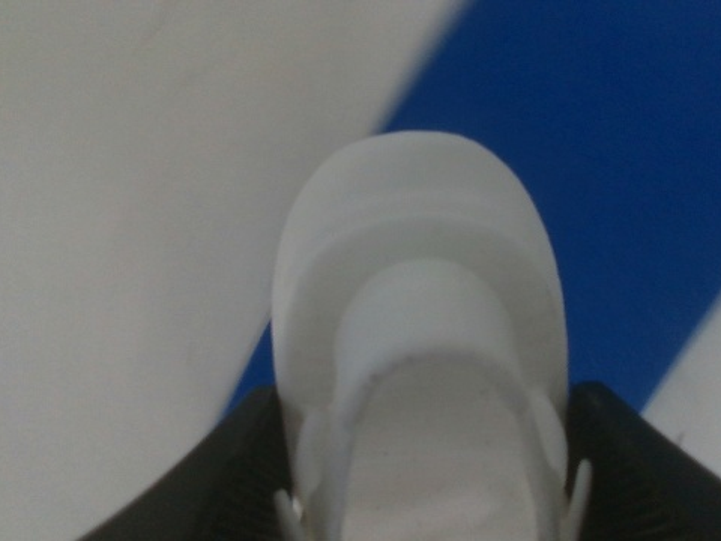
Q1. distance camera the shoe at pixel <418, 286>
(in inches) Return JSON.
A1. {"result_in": 6.3}

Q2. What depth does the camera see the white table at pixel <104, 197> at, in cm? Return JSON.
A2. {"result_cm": 18.6}

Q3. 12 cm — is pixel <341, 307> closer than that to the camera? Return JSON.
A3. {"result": false}

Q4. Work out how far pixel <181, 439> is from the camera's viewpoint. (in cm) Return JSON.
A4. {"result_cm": 19.9}

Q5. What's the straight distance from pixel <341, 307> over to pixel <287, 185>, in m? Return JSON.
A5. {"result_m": 0.037}

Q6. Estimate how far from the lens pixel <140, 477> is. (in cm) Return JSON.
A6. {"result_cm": 20.3}

